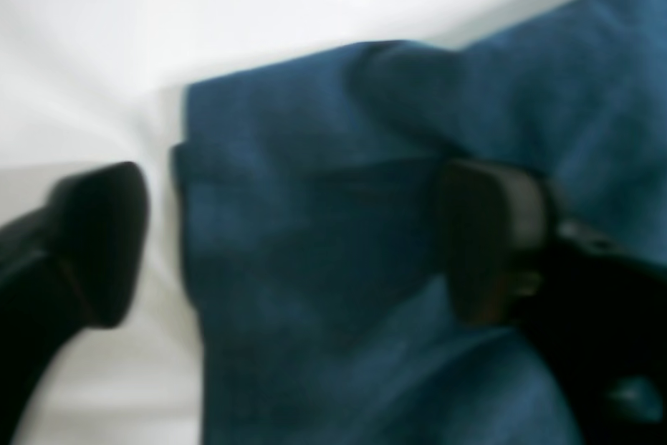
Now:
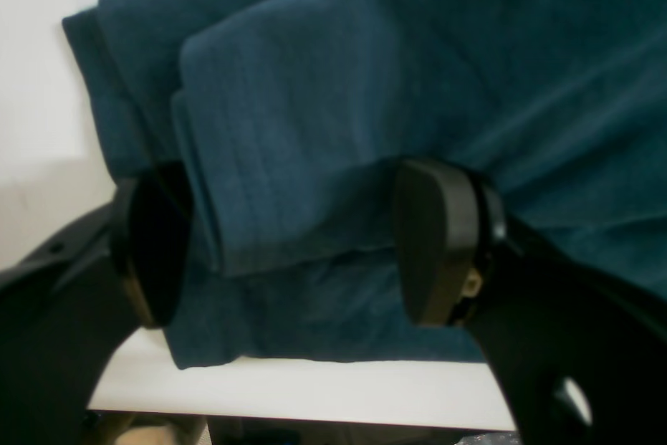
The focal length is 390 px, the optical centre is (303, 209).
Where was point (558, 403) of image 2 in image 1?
on the gripper
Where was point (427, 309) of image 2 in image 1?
on the gripper
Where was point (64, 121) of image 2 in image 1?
out of view
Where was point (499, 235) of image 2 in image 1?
on the gripper
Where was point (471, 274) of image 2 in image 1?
on the gripper
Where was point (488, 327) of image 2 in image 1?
on the gripper
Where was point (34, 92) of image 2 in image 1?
out of view
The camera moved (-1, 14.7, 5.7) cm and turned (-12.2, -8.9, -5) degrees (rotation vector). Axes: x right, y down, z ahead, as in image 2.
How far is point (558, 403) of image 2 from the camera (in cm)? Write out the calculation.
Match in image 1: it moves with the camera, so can't triangulate
Estimated depth ≈ 6.7 cm
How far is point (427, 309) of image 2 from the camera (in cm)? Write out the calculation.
Match in image 1: it moves with the camera, so can't triangulate
Estimated depth ≈ 8.3 cm
